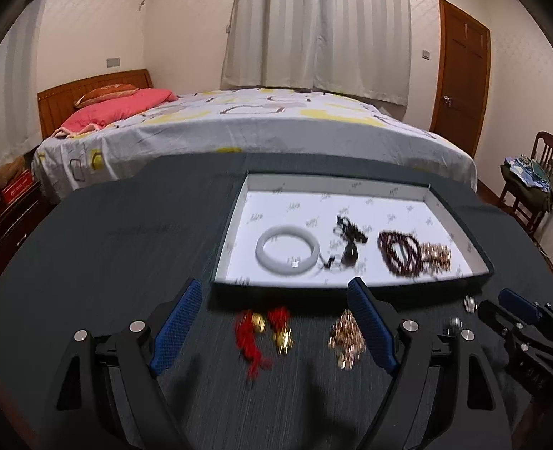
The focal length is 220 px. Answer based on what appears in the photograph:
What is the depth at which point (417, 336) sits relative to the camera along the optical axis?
0.204 ft

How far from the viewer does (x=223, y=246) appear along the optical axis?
8.35 inches

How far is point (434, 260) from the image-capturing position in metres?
0.220

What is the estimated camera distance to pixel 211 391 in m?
0.125

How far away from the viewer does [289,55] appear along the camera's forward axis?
1426 mm

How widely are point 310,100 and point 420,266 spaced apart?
1.024 m

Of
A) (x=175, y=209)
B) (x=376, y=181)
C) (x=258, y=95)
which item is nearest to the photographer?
(x=175, y=209)

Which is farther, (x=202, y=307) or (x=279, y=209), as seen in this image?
(x=279, y=209)

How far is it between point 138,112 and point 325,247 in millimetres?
1351

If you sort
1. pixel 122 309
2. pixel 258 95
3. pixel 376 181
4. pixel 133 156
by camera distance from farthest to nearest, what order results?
1. pixel 258 95
2. pixel 133 156
3. pixel 376 181
4. pixel 122 309

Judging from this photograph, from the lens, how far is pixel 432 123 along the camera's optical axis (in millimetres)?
1650

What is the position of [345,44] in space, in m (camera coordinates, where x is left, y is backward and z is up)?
(-0.573, -1.299, 1.491)

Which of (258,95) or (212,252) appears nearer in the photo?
(212,252)

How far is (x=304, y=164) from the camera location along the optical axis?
1.594 ft

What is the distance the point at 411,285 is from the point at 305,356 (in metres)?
0.111

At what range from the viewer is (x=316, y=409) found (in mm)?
116

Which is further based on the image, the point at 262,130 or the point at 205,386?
the point at 262,130

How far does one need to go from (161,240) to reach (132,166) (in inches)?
20.99

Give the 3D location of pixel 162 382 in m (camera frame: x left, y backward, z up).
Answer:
(0.089, -0.123, -0.124)

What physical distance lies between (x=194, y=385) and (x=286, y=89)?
199.5cm

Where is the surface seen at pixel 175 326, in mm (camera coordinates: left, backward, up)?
(42, -79, -43)

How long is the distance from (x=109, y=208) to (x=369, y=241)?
42.1cm

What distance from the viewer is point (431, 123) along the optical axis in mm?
1667
